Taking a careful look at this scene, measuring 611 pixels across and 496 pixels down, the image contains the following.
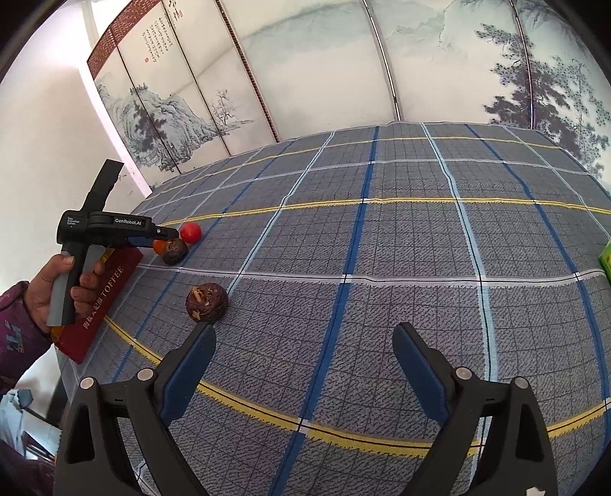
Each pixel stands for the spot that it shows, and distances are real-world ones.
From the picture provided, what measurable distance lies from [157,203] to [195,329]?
66.9cm

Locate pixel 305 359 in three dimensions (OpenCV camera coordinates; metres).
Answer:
(0.001, 0.064, 0.140)

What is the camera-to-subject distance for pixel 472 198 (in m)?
0.195

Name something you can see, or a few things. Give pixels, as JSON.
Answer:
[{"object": "tin", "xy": [99, 301]}]

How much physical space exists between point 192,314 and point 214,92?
1.191 meters

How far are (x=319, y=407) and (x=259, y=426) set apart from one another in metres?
0.039

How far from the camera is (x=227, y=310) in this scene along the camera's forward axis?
194 mm

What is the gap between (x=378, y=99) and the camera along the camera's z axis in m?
0.645

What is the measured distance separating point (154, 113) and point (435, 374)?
1.769m

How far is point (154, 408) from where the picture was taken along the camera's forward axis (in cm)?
4.9

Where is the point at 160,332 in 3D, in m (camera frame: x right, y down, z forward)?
(-0.146, 0.074, 0.199)

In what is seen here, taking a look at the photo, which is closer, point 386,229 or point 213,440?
point 213,440

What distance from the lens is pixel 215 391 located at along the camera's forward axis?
139 mm

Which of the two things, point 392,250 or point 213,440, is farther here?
point 392,250

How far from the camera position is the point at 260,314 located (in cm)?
17.9

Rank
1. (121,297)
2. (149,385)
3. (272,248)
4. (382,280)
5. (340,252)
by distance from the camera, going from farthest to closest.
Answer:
(121,297) > (272,248) > (340,252) > (382,280) > (149,385)

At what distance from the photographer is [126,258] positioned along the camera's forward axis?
1.032 feet

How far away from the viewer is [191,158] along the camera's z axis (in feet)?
4.345
